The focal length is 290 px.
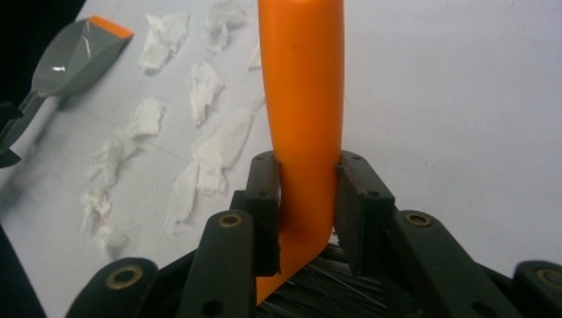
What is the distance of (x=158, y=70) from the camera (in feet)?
1.087

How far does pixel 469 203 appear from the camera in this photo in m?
0.141

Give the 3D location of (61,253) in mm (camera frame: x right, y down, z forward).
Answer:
(-237, 103, 310)

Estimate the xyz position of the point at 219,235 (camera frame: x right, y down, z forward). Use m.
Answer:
(-0.014, 0.017, 0.065)

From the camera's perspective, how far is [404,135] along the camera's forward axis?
0.168 meters

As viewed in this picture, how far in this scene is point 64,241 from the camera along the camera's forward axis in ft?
1.036

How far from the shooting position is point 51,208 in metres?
0.355

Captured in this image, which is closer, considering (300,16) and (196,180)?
(300,16)

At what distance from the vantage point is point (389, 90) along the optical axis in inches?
7.15

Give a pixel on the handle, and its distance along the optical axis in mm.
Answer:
(301, 100), 82 mm

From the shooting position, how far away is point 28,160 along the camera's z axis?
1.422 feet

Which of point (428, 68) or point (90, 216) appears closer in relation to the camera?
point (428, 68)

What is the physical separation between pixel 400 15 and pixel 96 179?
1.113 ft

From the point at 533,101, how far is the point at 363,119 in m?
0.084

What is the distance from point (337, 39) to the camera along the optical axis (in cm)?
7.9

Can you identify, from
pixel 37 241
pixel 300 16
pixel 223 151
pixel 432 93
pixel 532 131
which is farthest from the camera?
pixel 37 241

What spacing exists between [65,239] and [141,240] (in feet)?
0.435
